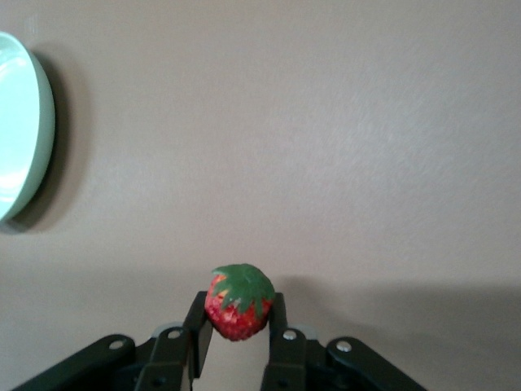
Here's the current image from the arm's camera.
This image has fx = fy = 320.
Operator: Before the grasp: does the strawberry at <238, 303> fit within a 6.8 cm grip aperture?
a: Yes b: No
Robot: a
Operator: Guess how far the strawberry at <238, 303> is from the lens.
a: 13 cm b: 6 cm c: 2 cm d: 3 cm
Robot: a
